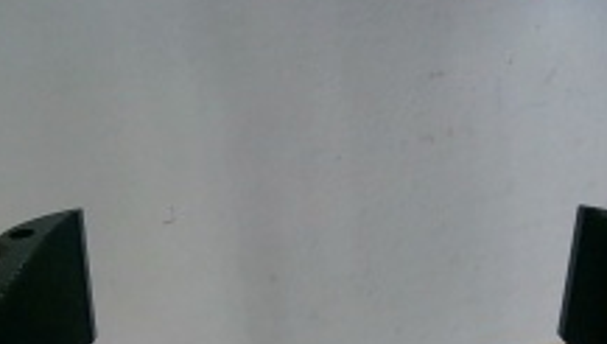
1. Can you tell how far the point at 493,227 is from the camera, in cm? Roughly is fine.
Roughly 28 cm from the viewpoint.
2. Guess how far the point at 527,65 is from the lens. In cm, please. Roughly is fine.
About 27 cm from the camera.
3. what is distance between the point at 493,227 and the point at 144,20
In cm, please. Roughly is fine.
Straight line: 18 cm.
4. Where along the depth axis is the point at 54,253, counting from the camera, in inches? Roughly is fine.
I'd estimate 4 in.
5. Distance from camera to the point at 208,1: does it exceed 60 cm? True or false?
False.
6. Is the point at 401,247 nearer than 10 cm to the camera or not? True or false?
False.
